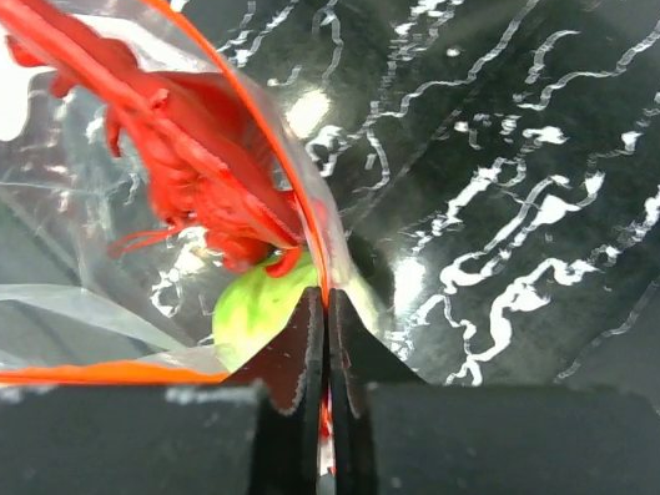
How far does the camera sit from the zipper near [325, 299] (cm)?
13.4 centimetres
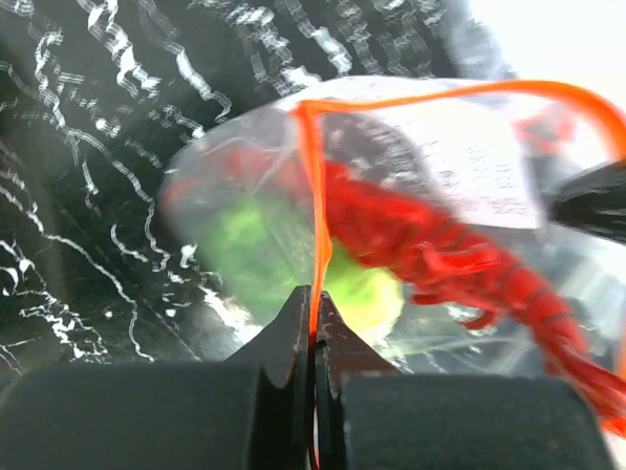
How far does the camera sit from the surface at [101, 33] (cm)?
36.3 centimetres
